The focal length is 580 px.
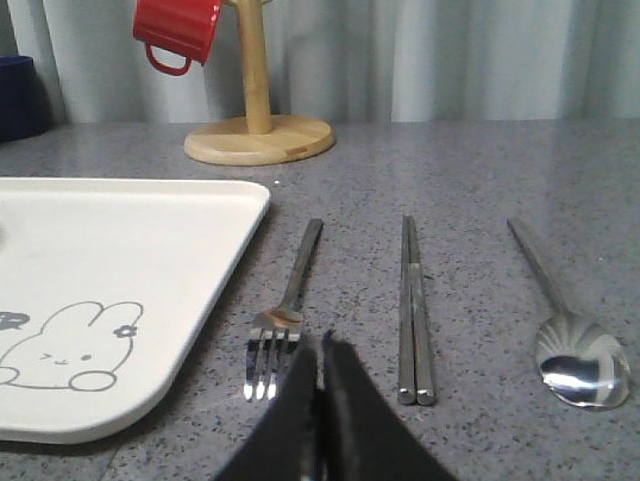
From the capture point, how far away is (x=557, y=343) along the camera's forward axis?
27.3 cm

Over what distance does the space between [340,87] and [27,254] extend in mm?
391

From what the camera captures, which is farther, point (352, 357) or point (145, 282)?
point (145, 282)

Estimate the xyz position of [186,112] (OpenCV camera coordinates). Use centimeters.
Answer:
(-15.7, -15.0, 68.4)

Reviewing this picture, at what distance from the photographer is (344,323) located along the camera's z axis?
0.969ft

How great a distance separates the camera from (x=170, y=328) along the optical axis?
294 mm

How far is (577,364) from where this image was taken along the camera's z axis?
251 mm

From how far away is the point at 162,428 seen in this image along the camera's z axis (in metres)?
0.233

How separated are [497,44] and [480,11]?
39 mm

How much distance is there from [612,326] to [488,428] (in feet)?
0.329

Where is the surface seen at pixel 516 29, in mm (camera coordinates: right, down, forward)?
(201, -216, 602)

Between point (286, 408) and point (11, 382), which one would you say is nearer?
point (286, 408)

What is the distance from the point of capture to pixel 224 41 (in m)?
0.646

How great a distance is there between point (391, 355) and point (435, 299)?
5.6 centimetres

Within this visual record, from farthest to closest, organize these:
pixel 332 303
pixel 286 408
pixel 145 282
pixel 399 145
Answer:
pixel 399 145
pixel 145 282
pixel 332 303
pixel 286 408

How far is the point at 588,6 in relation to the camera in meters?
0.584

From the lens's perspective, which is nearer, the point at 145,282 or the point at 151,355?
the point at 151,355

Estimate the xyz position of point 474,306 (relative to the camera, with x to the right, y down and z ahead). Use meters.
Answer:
(0.080, 0.034, 0.306)

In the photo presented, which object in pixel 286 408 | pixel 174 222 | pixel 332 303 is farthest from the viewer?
pixel 174 222

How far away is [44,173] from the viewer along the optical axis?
52.7cm

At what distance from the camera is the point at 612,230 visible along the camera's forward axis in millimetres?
382

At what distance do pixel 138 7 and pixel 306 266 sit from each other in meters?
0.293

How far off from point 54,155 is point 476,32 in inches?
17.57
